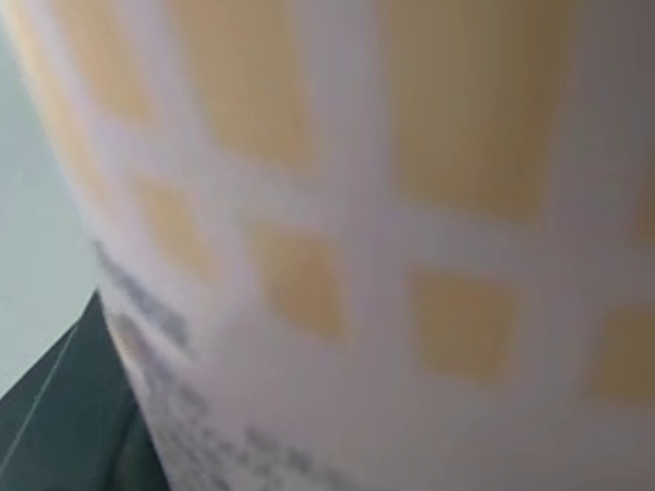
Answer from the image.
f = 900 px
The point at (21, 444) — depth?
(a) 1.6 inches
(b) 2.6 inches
(b) 2.6 inches
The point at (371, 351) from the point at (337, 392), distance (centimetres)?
0.4 centimetres
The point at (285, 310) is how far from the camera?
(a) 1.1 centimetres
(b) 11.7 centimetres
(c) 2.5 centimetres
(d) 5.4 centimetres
(d) 5.4 centimetres
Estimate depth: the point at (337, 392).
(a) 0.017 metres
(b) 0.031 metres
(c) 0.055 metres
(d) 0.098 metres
(c) 0.055 metres
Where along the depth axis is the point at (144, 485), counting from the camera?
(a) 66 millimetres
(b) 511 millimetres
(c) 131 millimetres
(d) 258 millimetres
(a) 66 millimetres
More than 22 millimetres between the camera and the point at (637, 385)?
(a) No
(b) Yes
(b) Yes
